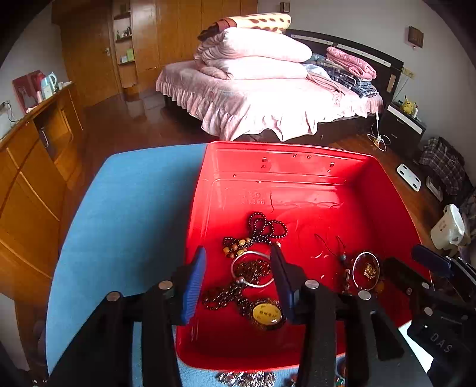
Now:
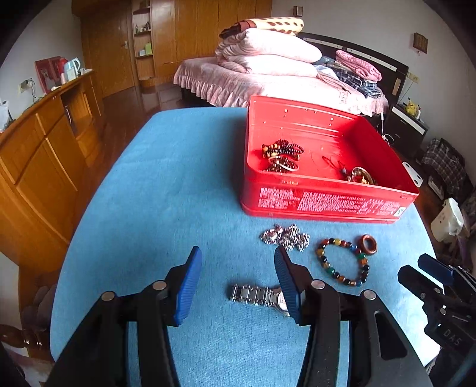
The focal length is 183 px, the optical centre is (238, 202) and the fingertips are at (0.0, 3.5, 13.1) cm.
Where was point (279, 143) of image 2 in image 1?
[251, 226]
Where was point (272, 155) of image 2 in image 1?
[238, 255]
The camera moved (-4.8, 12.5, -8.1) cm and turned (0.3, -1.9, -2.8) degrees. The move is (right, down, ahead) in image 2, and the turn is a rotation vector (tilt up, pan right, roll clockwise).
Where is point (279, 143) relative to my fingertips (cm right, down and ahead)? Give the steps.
Match in image 1: (251, 226)
Lens distortion: small
Without the rotation = (251, 226) rotated by (-0.3, 1.9, 2.8) degrees = (256, 228)
Shift in y = 228 - 143 = 85 px
Pixels from centre = 228 - 202 = 26 px
Depth = (focal length * move down - pixels from centre * move ahead) / shift = (183 * 12.5 - 26 * (-8.1)) / 85 = (2287.5 - (-210.6)) / 85 = 2498.1 / 85 = 29.4 cm
Right of the camera ≈ 7.1 cm
Down from the camera ≈ -10.0 cm
Offset = (right, down, depth) - fingertips = (7.1, -10.0, 29.4) - (0.0, 3.5, 13.1) = (7.1, -13.5, 16.3) cm
Between the fingers? no
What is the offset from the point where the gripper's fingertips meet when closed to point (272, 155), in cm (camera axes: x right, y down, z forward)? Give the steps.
Match in image 1: (238, 255)
Lens distortion: small
Without the rotation = (238, 255) rotated by (-0.3, 1.9, 2.8) degrees = (241, 256)
Shift in y = 256 - 155 = 101 px
Pixels from centre = 256 - 202 = 54 px
Depth = (focal length * move down - pixels from centre * move ahead) / shift = (183 * 12.5 - 54 * (-8.1)) / 101 = (2287.5 - (-437.4)) / 101 = 2724.9 / 101 = 27.0 cm
Right of the camera ≈ 5.3 cm
Down from the camera ≈ -7.2 cm
Offset = (right, down, depth) - fingertips = (5.3, -7.2, 27.0) - (0.0, 3.5, 13.1) = (5.3, -10.7, 13.9) cm
Between the fingers? no
